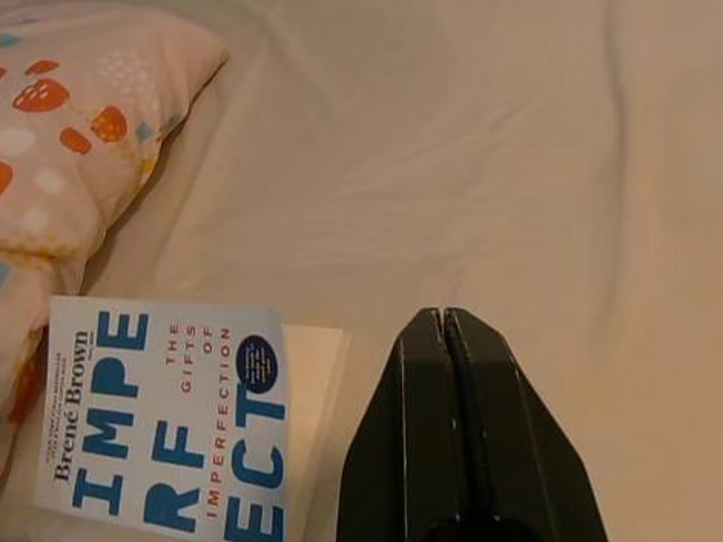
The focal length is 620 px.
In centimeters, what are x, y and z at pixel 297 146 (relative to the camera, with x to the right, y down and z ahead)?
(-6.0, -11.6, 58.5)

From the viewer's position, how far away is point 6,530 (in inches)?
17.58

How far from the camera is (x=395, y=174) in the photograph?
0.529 metres

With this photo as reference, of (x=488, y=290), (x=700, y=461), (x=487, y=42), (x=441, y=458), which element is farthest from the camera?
(x=487, y=42)

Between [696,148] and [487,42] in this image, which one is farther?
[487,42]

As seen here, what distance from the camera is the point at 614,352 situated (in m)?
0.379

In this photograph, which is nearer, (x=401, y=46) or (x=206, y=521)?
(x=206, y=521)

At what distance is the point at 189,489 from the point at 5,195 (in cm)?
26.5

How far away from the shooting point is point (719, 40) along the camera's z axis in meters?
0.544

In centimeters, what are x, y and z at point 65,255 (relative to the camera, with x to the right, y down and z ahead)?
(-23.2, -1.2, 50.3)

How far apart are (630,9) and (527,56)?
118mm

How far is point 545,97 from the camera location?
0.540 meters

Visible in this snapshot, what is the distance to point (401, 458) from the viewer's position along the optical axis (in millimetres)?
74

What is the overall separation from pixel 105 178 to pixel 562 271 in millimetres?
381

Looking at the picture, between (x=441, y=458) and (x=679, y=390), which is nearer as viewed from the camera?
(x=441, y=458)

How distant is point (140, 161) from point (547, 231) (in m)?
0.367

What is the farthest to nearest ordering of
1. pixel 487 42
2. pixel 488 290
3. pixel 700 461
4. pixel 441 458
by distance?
pixel 487 42 > pixel 488 290 > pixel 700 461 > pixel 441 458

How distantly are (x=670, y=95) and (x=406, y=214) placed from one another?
0.802 feet

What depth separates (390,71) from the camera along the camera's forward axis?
0.619 metres

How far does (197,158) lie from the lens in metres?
0.613

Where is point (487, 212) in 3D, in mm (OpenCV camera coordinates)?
(96, -45, 476)

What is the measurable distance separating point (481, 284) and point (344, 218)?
134mm

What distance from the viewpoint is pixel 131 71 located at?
0.592 metres
